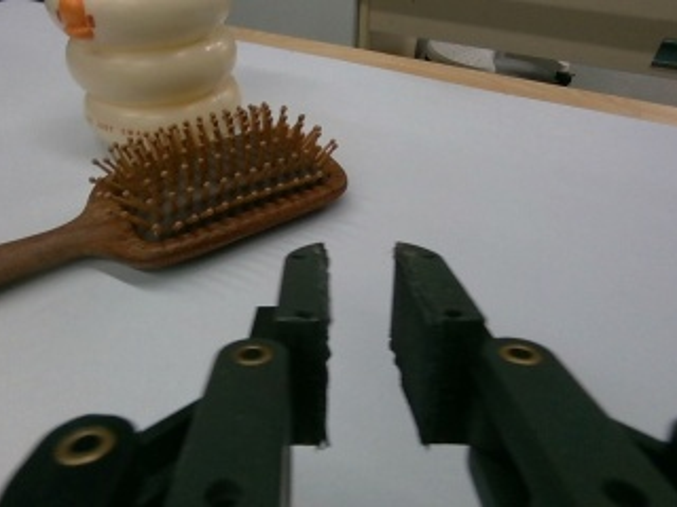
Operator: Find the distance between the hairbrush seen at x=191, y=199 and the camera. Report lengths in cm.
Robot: Depth: 21.3 cm.
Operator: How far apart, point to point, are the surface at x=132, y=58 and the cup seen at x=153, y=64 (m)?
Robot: Around 0.011 m, point to point.
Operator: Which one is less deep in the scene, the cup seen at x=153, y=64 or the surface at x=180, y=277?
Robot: Looks like the surface at x=180, y=277.
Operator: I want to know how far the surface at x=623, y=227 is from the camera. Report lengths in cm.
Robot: The surface at x=623, y=227 sits about 24.5 cm away.
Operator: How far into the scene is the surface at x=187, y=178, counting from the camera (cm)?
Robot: Roughly 21.8 cm.
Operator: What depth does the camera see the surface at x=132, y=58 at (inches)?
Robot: Its depth is about 9.6 in.
